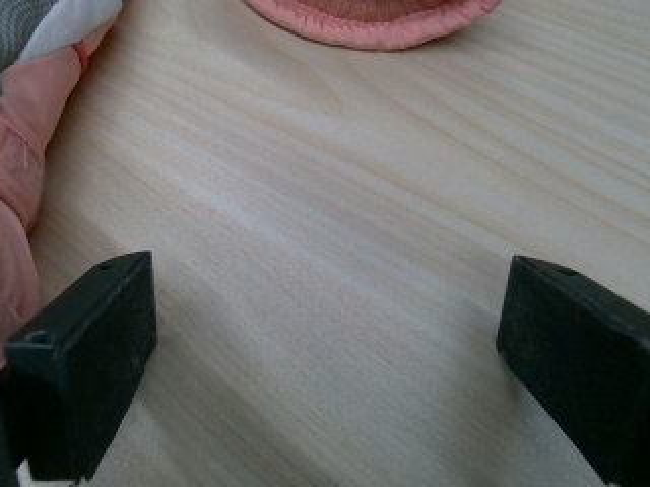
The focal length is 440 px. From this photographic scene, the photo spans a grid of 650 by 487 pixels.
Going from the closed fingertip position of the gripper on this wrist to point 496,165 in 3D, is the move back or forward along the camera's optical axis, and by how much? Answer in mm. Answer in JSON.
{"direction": "forward", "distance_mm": 21}

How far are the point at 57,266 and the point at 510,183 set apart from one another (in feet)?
0.41

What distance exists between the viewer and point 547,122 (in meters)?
0.14

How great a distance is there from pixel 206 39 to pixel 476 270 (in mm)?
116

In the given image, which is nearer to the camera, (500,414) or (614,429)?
(614,429)

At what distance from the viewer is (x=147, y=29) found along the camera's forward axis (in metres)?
0.15

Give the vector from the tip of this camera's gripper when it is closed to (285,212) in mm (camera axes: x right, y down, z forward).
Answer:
(-9, -15, 7)

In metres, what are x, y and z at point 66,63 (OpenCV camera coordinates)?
(-0.071, -0.050, 0.115)

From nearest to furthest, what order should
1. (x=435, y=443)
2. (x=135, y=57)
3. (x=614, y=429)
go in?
(x=614, y=429)
(x=435, y=443)
(x=135, y=57)

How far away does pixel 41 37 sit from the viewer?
107mm

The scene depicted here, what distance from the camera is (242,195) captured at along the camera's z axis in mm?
121

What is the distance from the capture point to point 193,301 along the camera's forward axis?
0.10 m

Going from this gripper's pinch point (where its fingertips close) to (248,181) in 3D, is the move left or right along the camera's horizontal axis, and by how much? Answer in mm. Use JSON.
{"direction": "left", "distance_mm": 20}

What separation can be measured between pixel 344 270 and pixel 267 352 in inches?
1.11

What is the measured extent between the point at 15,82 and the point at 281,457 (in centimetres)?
9.7

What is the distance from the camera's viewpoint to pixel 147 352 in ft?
0.29

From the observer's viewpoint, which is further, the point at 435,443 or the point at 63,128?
the point at 63,128

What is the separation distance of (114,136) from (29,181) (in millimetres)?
46

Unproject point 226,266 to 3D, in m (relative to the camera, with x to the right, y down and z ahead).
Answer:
(-0.025, 0.006, 0.110)

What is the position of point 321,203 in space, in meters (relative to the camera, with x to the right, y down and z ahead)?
(-0.001, -0.011, 0.122)

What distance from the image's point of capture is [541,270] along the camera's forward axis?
0.267 ft

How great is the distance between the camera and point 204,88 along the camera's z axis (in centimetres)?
13.8

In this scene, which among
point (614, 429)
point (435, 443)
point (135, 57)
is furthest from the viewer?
point (135, 57)

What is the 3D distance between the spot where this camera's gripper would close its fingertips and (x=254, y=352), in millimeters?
26

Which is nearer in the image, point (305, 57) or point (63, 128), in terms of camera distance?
point (63, 128)

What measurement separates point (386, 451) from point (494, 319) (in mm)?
41

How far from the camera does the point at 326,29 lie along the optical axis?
0.490 feet
